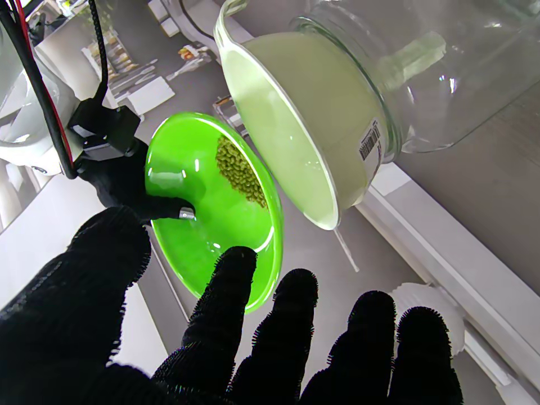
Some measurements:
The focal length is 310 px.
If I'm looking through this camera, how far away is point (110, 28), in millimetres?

800 mm

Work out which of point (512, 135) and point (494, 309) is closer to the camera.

point (512, 135)

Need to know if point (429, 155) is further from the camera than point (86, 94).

no

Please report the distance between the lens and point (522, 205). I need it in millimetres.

339 mm

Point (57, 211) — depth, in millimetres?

574 mm

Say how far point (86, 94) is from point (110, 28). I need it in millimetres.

228 mm

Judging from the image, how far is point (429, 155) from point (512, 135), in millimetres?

151 mm

